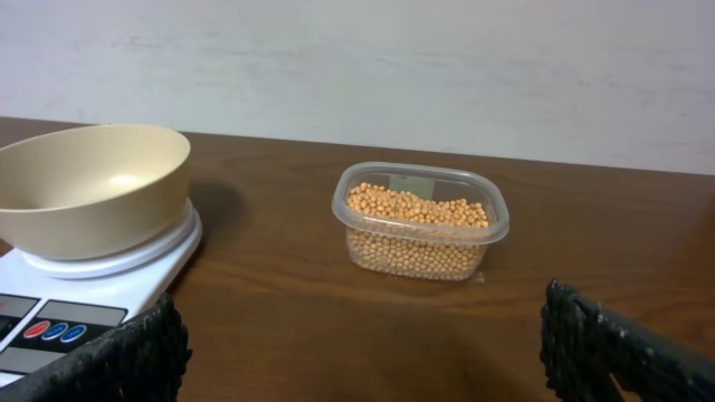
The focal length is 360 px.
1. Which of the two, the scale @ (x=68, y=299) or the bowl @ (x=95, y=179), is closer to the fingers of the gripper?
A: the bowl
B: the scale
B
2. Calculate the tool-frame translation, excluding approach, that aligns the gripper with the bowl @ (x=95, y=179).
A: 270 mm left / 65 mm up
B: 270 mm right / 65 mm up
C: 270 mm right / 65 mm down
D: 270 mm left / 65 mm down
D
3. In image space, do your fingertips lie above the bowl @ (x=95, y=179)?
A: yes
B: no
B
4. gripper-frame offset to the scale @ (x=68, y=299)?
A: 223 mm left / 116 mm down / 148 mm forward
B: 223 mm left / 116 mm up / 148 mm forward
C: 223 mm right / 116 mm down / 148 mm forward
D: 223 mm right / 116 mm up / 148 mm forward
A
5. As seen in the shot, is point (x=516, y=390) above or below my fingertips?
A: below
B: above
A
